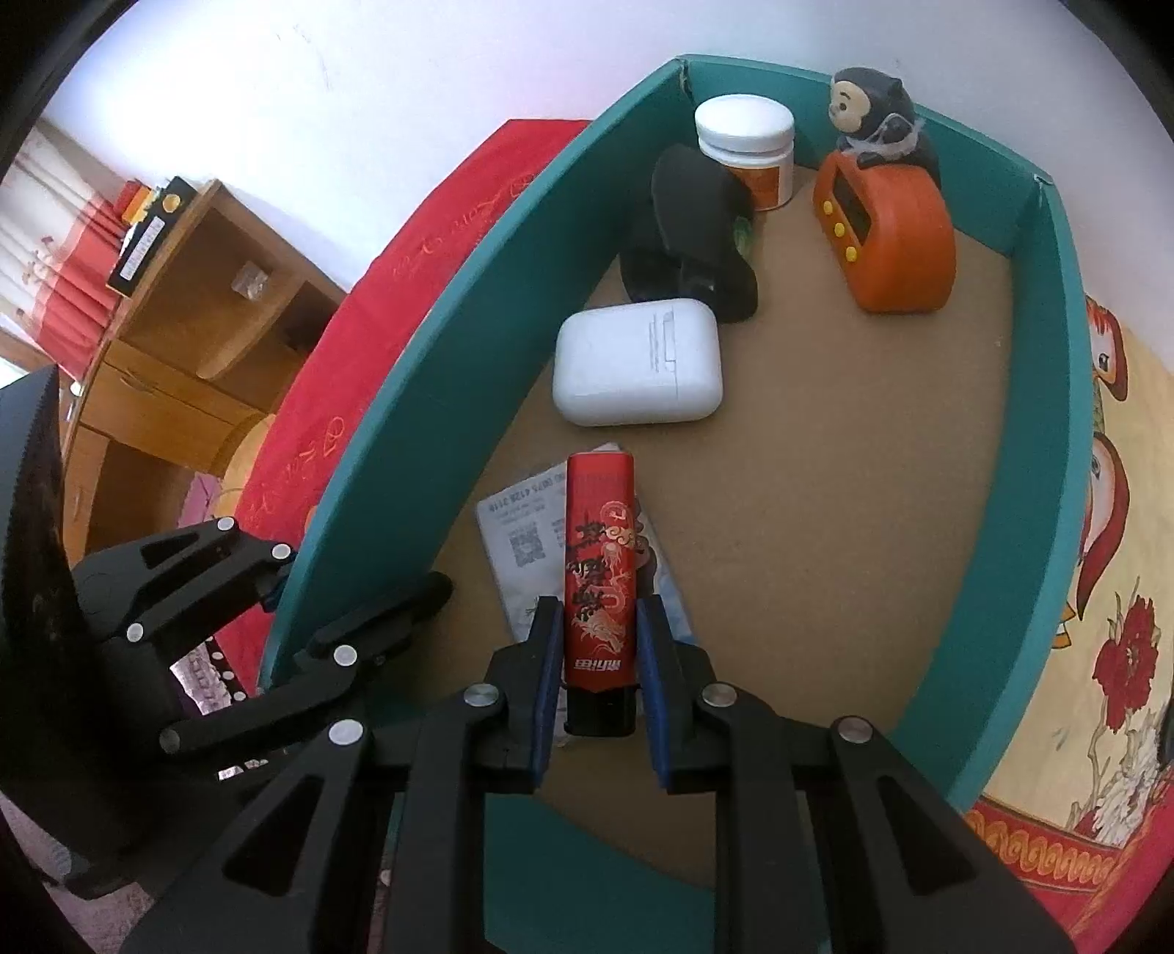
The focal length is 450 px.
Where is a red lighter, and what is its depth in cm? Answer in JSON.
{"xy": [599, 565], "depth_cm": 11.0}
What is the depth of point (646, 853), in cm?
11.4
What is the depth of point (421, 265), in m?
0.210
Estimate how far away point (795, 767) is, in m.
0.060
